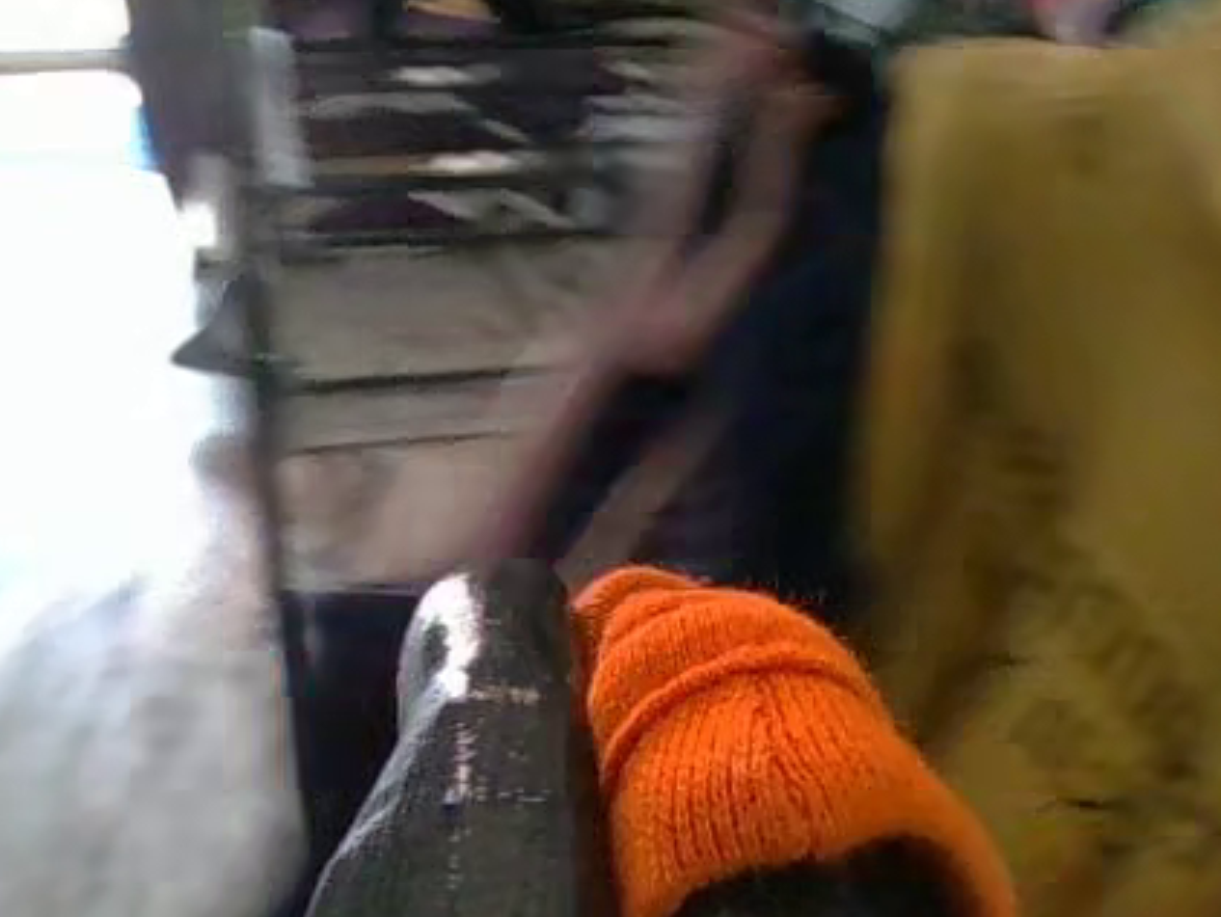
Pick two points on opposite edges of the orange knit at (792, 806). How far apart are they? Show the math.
True size ~ 1.8 cm
Edge pixels: (608, 825), (945, 791)
Size in pixels = sqrt((945 - 608)**2 + (825 - 791)**2) = 339 px
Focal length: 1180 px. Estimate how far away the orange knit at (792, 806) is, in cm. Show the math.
Distance from the camera = focal length * true size / size in pixels = 1180 * 1.8 / 339 = 6.3 cm
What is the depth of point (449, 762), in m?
0.064
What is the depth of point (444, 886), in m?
0.057
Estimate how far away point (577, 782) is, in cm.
6.4
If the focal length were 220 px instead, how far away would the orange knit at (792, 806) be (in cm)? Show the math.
Distance from the camera = focal length * true size / size in pixels = 220 * 1.8 / 339 = 1.2 cm
